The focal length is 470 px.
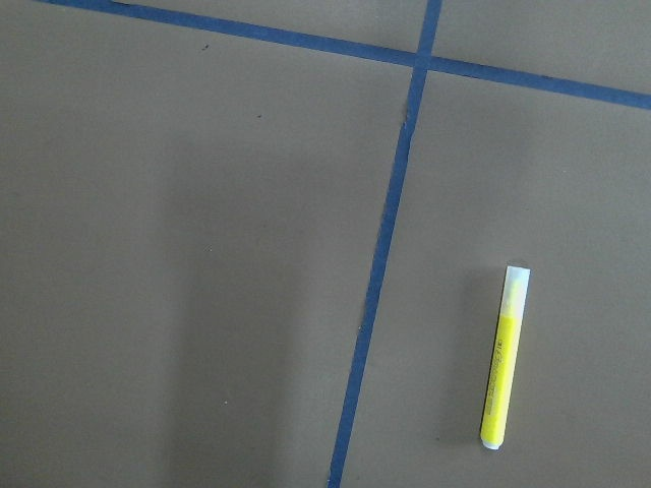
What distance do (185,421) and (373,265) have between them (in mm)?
188

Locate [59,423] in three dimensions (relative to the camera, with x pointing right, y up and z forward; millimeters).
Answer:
(-211, -143, 369)

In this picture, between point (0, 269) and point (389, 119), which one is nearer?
point (389, 119)

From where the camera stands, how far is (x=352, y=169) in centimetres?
34.7

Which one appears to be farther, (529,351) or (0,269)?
(0,269)

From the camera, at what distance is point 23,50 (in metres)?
0.360

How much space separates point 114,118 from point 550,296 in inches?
13.80

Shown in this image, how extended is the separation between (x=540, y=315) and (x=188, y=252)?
26.5 cm

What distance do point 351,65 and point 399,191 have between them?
0.099 m

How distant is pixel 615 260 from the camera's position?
1.107 feet

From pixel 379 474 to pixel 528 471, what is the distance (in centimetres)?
11.0

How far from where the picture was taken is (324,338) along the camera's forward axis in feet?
1.158

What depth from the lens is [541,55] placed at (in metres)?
0.335

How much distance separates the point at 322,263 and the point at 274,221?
0.049 meters

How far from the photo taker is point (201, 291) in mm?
358

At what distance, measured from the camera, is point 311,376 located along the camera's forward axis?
0.355 meters

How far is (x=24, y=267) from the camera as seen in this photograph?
14.42 inches

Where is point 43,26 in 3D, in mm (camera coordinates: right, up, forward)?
(-217, 165, 358)

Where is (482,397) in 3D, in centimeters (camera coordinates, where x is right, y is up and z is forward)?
(11.5, -11.4, 34.7)

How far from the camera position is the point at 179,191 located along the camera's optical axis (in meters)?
0.356
